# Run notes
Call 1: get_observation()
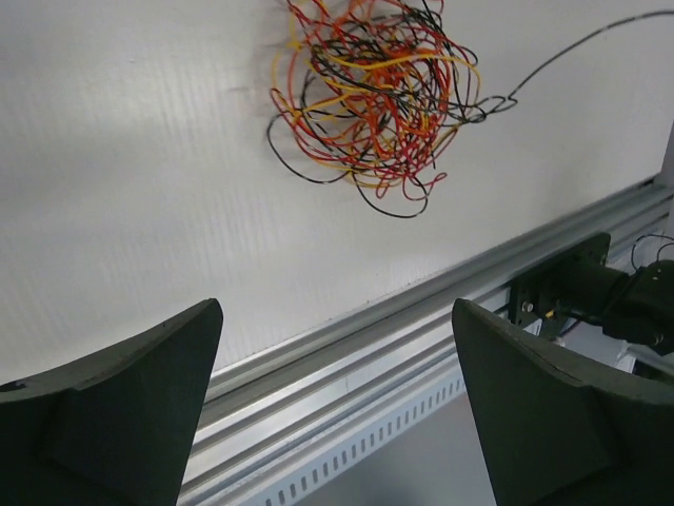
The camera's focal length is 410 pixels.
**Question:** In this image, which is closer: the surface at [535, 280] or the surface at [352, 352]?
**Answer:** The surface at [352, 352].

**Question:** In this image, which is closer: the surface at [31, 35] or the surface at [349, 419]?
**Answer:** The surface at [31, 35].

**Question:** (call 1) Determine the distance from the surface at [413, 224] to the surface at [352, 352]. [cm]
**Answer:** 12.0 cm.

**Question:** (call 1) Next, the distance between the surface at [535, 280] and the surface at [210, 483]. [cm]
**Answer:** 38.8 cm.

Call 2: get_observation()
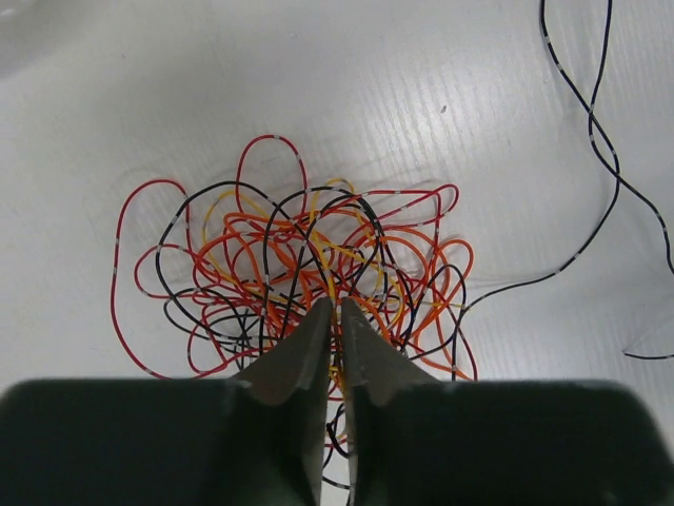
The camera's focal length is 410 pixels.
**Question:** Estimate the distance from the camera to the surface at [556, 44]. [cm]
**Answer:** 17.8 cm.

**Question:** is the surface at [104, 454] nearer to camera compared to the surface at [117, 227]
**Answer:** Yes.

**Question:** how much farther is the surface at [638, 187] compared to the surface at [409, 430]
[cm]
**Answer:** 16.5 cm.

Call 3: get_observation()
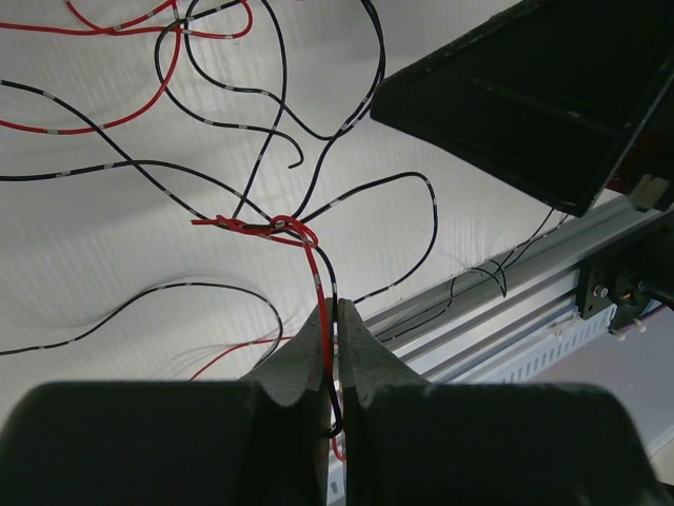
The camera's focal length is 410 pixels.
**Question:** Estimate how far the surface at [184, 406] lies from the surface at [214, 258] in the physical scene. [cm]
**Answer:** 18.9 cm.

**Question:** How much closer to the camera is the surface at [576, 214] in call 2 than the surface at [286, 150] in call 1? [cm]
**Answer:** 5.7 cm.

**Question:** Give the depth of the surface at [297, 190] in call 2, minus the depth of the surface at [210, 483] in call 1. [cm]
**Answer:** -11.7 cm.

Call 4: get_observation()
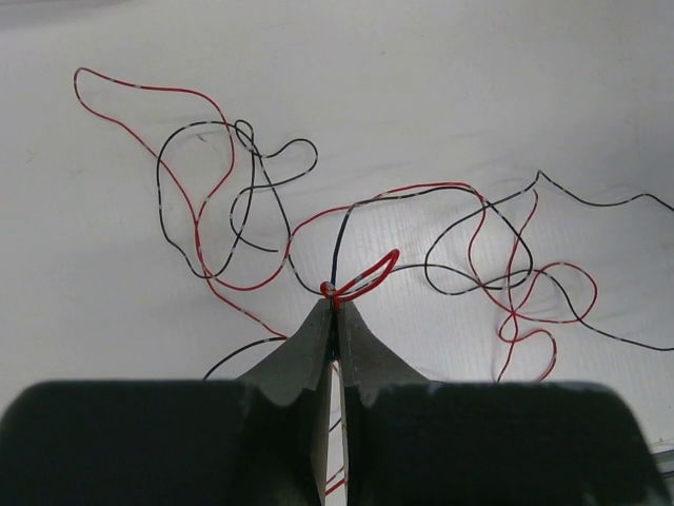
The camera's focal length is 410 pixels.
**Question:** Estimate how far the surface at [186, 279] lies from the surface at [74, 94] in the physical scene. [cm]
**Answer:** 14.4 cm.

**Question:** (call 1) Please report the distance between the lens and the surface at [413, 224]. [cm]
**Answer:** 33.9 cm.

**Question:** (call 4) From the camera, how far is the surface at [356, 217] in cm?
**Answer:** 27.8 cm.

